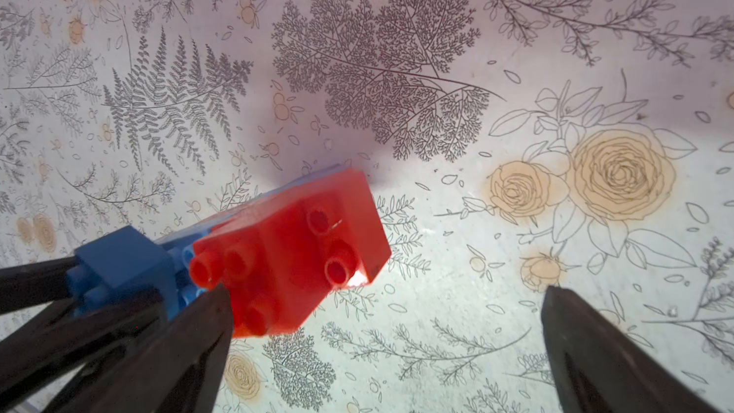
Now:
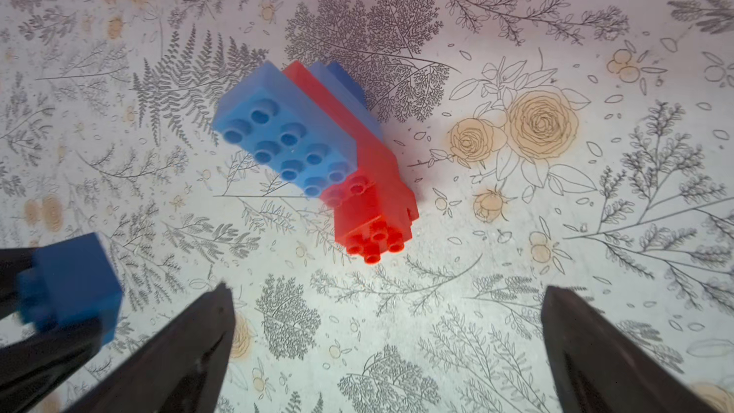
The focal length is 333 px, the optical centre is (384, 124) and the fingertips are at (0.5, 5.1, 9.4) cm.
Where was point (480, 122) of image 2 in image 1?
[532, 167]
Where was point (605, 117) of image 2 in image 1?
[717, 170]
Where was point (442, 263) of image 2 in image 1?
[479, 333]
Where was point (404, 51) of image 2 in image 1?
[427, 69]
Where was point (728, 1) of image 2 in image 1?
out of view
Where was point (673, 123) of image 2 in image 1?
out of view
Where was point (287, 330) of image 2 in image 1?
[300, 380]
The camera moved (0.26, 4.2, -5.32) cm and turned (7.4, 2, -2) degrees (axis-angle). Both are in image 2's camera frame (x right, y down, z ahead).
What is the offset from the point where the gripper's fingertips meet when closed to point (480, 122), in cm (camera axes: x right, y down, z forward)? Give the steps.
Match in image 1: (532, 167)
Lens distortion: small
With the camera's turn undone = (532, 167) rotated by (-7.4, -2, 2) degrees = (520, 216)
Shift in y = 216 - 122 = 94 px
Pixels from centre = 216 - 124 = 92 px
Depth = (focal length * move down - pixels from centre * move ahead) / shift = (333 * 4.2 - 92 * (-5.32)) / 94 = (1398.6 - (-489.44)) / 94 = 1888.04 / 94 = 20.1 cm
Right of the camera = (x - centre x) * depth / focal length = (480 - 384) * 20.1 / 333 = 5.8 cm
Down from the camera = (y - centre y) * depth / focal length = (122 - 124) * 20.1 / 333 = -0.1 cm
Offset = (right, down, depth) - fingertips = (5.8, -0.1, 20.1) - (0.5, 5.1, 9.4) = (5.3, -5.2, 10.7) cm
Between the fingers? no
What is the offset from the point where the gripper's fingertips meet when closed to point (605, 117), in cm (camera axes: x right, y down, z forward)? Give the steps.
Match in image 1: (717, 170)
Lens distortion: small
With the camera's turn undone = (717, 170) rotated by (-7.4, -2, 2) degrees = (701, 224)
Shift in y = 224 - 117 = 107 px
Pixels from centre = 224 - 124 = 100 px
Depth = (focal length * move down - pixels from centre * move ahead) / shift = (333 * 4.2 - 100 * (-5.32)) / 107 = (1398.6 - (-532)) / 107 = 1930.6 / 107 = 18.0 cm
Right of the camera = (x - centre x) * depth / focal length = (605 - 384) * 18.0 / 333 = 11.9 cm
Down from the camera = (y - centre y) * depth / focal length = (117 - 124) * 18.0 / 333 = -0.4 cm
Offset = (right, down, depth) - fingertips = (11.9, -0.4, 18.0) - (0.5, 5.1, 9.4) = (11.4, -5.5, 8.6) cm
Between the fingers? no
